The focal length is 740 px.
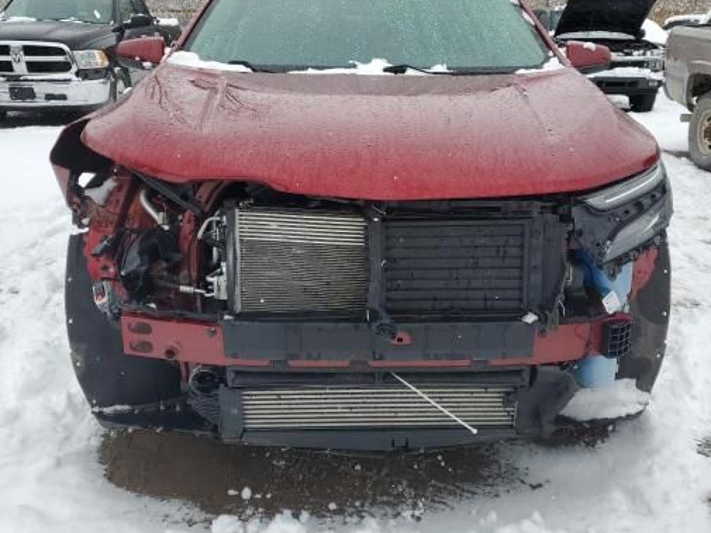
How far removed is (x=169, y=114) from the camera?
248 cm

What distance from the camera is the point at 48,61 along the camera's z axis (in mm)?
9361

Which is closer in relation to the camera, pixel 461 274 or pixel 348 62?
pixel 461 274

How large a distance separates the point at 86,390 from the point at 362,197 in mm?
1396

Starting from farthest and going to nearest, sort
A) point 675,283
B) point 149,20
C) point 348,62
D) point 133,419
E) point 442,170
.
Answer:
point 149,20 > point 675,283 > point 348,62 > point 133,419 > point 442,170

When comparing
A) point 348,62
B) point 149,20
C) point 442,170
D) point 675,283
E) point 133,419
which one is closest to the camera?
point 442,170

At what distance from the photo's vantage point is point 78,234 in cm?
270

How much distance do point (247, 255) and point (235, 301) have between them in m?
0.15

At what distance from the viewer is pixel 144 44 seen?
3855mm

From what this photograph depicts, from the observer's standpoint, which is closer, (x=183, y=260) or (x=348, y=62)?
(x=183, y=260)

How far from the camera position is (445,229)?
2.25 m

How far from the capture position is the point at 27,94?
30.7ft

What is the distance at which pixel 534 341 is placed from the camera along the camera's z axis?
2271mm

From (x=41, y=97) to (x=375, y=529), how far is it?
8520mm

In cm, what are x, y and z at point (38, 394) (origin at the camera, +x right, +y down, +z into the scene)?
(-140, 57, 329)

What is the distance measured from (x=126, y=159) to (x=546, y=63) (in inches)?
78.3

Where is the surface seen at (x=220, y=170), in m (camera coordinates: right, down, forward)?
(-0.39, -0.28, 2.13)

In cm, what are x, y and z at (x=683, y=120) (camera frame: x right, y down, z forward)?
(358, -160, 794)

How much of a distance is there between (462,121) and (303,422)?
3.68ft

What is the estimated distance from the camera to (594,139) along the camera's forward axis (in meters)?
2.38

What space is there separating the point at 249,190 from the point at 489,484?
1.40 meters

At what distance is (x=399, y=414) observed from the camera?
2420 millimetres

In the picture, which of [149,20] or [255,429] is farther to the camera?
[149,20]
